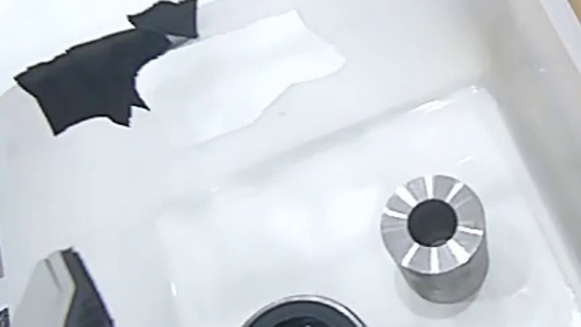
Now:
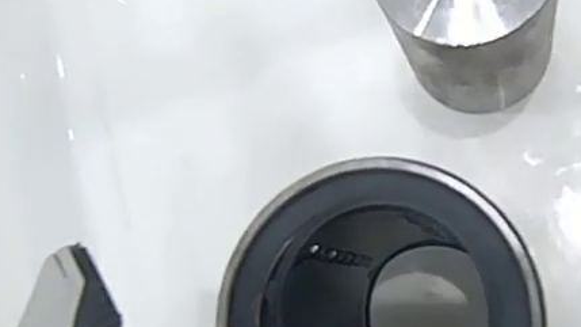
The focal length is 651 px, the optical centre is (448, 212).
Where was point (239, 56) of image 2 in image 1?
[292, 276]
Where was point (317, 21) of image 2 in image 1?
[342, 251]
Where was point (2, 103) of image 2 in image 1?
[132, 315]
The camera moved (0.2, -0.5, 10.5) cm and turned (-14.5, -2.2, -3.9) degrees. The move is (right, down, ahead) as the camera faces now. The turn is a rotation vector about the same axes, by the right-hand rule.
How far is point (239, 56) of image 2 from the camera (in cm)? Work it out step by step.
Match in image 1: (292, 276)
Lens distortion: small
With the camera's turn undone = (292, 276) rotated by (14.5, 2.2, 3.9) degrees = (319, 100)
Parallax in x = 319 - 239 = 80 px
Pixels from centre = 319 - 448 = -129 px
Depth = (focal length * move right - pixels from centre * move ahead) / parallax = (651 * 0.2 - (-129) * 10.5) / 80 = (130.2 - (-1354.5)) / 80 = 1484.7 / 80 = 18.6 cm
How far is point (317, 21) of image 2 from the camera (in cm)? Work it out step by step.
Match in image 1: (342, 251)
Lens distortion: small
With the camera's turn undone = (342, 251) rotated by (14.5, 2.2, 3.9) degrees = (369, 78)
Parallax in y = 78 - 21 = 57 px
Pixels from centre = 78 - 212 = -134 px
Depth = (focal length * move down - pixels from centre * move ahead) / parallax = (651 * (-0.5) - (-134) * 10.5) / 57 = (-325.5 - (-1407)) / 57 = 1081.5 / 57 = 19.0 cm
